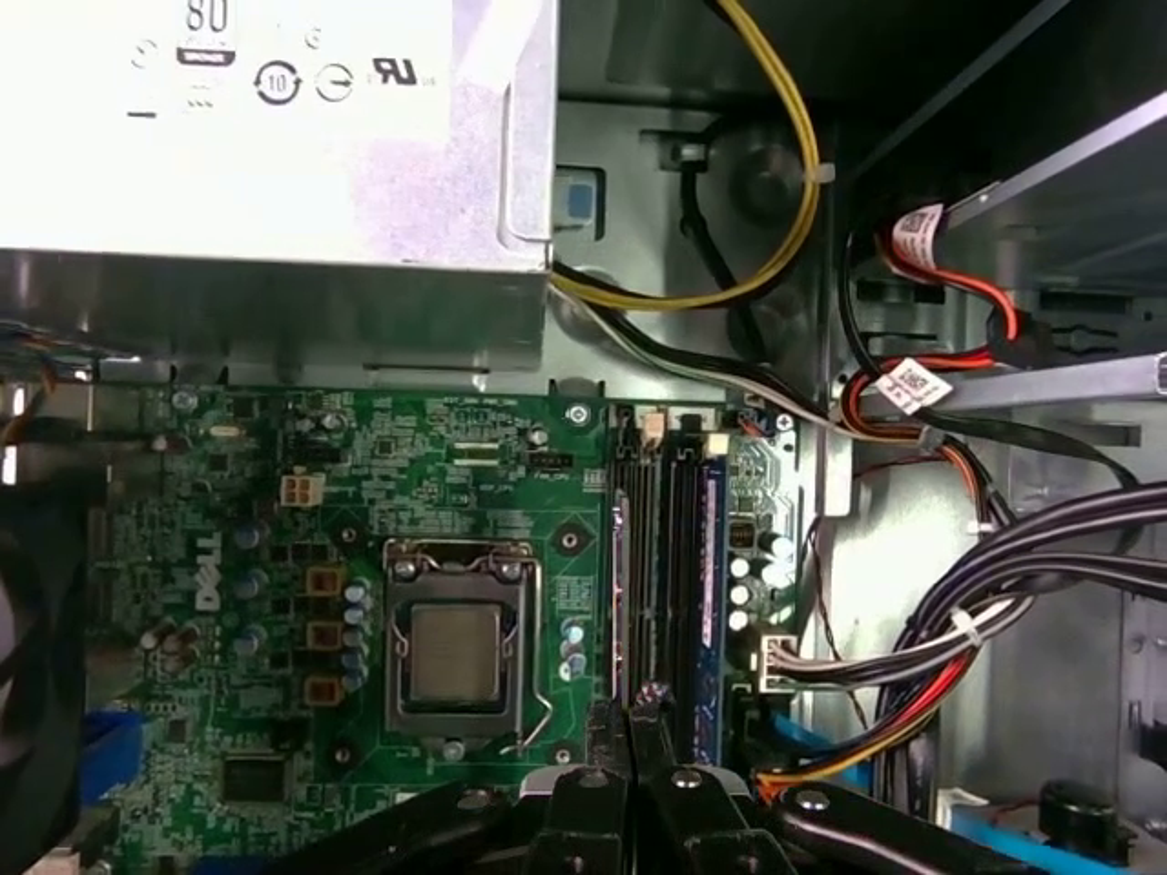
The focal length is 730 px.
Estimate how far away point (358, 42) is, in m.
0.106
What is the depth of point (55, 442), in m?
0.207
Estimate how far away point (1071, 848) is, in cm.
23.9
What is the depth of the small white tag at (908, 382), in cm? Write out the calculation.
Physical span ≈ 1.4 cm
Edge pixels: (892, 368), (932, 403)
Apparent span = √((932 - 892)² + (403 - 368)²) = 53 px
Distance from the camera = focal length × physical span / apparent span = 730 × 1.4 / 53 = 19.3 cm
